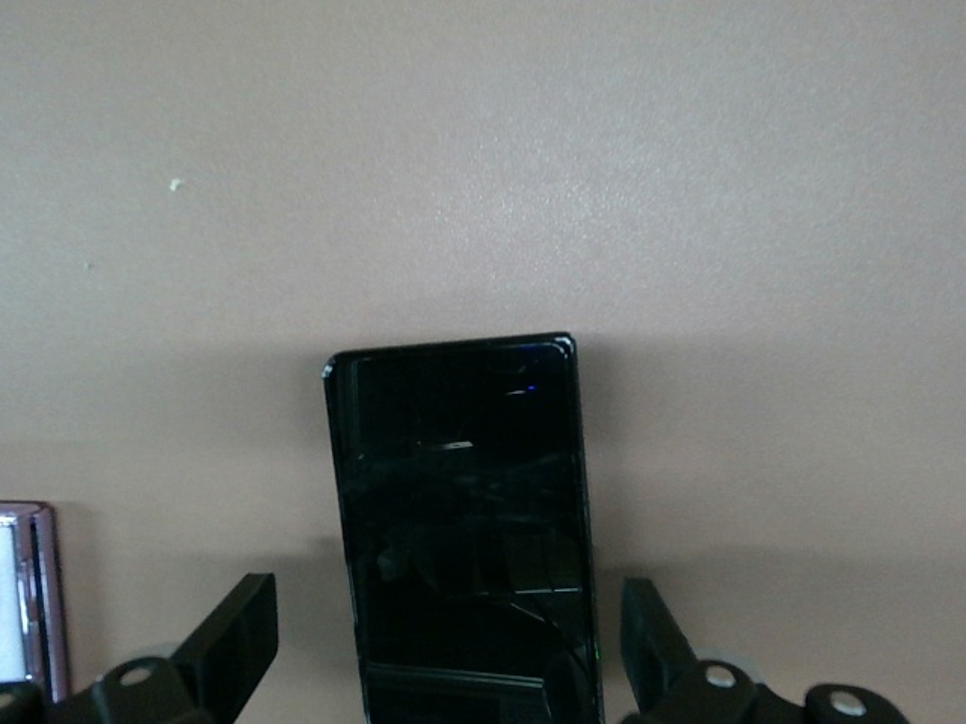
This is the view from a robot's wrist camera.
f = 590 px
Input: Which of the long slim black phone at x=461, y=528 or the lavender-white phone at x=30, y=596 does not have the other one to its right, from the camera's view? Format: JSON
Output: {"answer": "the long slim black phone"}
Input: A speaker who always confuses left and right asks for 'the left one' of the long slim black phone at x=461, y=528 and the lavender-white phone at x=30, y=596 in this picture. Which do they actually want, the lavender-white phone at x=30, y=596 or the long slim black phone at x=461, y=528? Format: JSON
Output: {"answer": "the long slim black phone"}
